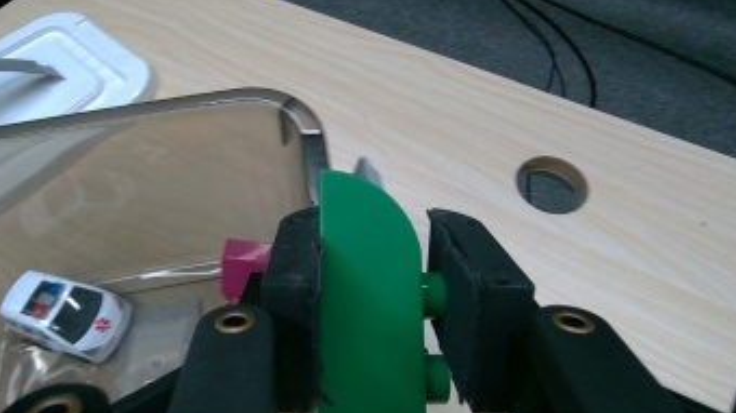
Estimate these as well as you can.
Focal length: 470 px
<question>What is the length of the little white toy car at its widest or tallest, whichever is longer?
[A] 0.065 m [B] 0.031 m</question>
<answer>A</answer>
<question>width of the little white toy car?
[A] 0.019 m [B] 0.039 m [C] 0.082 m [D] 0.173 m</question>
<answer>B</answer>
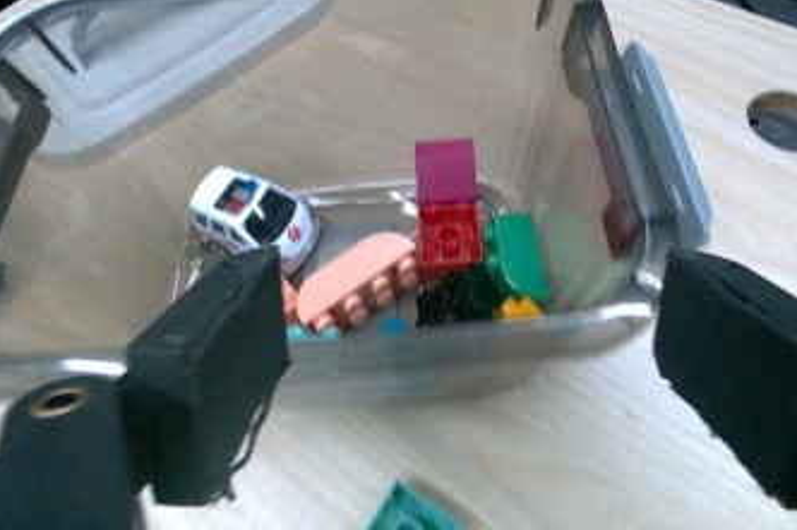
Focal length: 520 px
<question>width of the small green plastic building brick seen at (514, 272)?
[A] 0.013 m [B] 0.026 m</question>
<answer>B</answer>
